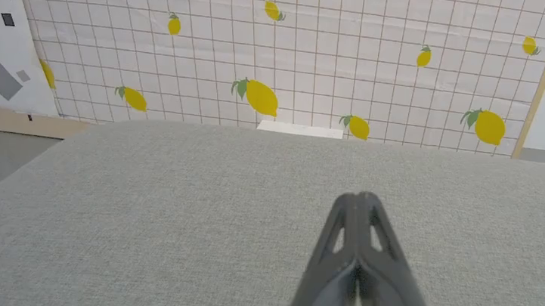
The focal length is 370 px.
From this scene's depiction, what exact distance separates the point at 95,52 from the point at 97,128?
1.960 feet

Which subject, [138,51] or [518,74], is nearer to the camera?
[518,74]

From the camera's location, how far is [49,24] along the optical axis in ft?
3.258

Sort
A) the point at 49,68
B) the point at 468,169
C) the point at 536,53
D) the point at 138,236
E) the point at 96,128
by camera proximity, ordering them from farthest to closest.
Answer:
the point at 49,68
the point at 536,53
the point at 96,128
the point at 468,169
the point at 138,236

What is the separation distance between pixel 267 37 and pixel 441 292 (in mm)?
762

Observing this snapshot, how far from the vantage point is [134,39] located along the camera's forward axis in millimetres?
965

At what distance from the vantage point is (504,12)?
2.420 ft

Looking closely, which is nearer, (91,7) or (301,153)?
(301,153)

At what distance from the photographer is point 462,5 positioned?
0.754 m

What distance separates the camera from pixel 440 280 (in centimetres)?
23.6

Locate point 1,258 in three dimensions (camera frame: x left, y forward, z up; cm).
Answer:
(18.3, 27.6, -7.2)

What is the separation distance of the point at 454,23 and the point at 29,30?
1.004 metres

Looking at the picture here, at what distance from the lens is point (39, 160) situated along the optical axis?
0.415 meters

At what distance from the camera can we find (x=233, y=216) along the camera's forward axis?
303 millimetres

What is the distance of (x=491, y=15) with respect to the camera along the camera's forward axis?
0.747 meters

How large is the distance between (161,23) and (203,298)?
2.705 feet

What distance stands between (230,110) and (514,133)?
0.730 meters

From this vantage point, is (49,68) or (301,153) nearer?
(301,153)

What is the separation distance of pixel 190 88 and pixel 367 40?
0.459 metres

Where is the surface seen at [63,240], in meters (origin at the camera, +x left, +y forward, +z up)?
(0.149, 0.289, -0.064)

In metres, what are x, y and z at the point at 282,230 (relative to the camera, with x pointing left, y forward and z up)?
(-0.007, 0.287, -0.059)

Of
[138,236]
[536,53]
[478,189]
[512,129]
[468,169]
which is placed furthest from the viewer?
[512,129]

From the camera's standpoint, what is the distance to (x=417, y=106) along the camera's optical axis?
87.9cm
